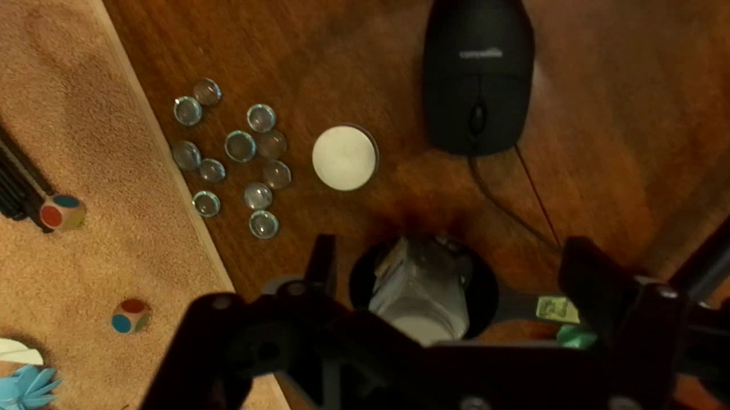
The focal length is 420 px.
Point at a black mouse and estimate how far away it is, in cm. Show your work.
Location: (479, 85)
Opposite edges: (421, 78), (532, 78)
Span in pixels = 532 - 421 = 111 px
True span ≈ 6.1 cm
Distance = focal length × true span / span in pixels = 420 × 6.1 / 111 = 23.1 cm
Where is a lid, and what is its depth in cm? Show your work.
Location: (345, 158)
Opposite edges: (312, 157), (379, 157)
Span in pixels = 379 - 312 = 67 px
True span ≈ 4.5 cm
Distance = focal length × true span / span in pixels = 420 × 4.5 / 67 = 28.2 cm
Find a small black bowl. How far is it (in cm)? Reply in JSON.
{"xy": [485, 285], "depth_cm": 26.8}
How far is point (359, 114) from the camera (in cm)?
27.3
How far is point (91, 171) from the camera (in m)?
0.302
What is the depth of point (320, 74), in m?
0.268
